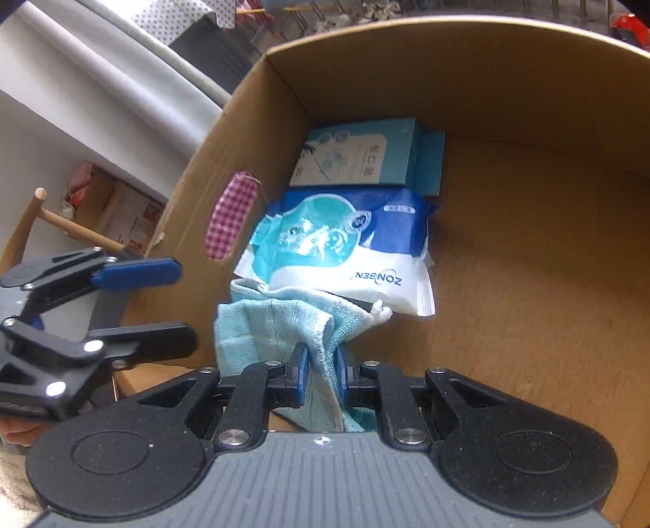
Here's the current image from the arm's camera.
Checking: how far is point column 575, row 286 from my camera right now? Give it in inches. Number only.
5.9
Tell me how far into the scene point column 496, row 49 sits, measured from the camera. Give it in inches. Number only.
4.7
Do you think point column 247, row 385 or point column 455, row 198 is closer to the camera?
point column 247, row 385
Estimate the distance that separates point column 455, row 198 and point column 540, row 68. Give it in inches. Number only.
4.7
